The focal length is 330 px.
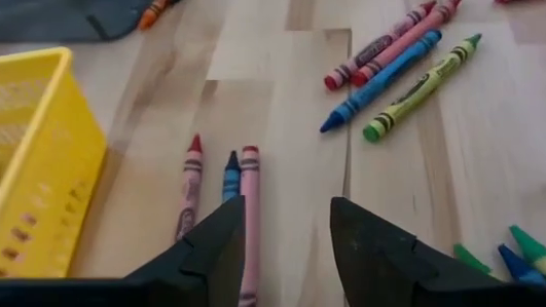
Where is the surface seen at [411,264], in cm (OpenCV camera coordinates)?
(2.7, 2.1, 6.5)

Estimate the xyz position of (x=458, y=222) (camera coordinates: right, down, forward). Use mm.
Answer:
(75, 28, 138)

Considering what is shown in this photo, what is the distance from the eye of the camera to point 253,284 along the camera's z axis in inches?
5.15

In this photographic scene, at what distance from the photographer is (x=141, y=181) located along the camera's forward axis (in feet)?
0.560

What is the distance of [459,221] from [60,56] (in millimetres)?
187

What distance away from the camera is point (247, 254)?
0.138m

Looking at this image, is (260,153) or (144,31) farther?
(144,31)

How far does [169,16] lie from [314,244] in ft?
0.665

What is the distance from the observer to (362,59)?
0.186m

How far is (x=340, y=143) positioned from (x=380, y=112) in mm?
28

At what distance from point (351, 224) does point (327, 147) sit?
3.25 inches

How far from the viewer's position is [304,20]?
22.3 centimetres

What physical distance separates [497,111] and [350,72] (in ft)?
0.239

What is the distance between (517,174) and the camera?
146mm

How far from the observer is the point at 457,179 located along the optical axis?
0.486 ft

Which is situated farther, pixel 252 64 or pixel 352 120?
pixel 252 64

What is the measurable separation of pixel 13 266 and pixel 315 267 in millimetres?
111

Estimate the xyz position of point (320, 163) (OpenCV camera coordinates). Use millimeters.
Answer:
(22, 5, 162)

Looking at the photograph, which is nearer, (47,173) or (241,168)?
(47,173)

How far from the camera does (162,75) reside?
0.214 meters

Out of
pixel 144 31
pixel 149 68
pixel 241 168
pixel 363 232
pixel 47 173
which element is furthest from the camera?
pixel 144 31

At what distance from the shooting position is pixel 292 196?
15.4 cm

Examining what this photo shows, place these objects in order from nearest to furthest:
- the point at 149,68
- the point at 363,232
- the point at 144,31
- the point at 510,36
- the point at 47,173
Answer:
the point at 363,232, the point at 47,173, the point at 510,36, the point at 149,68, the point at 144,31
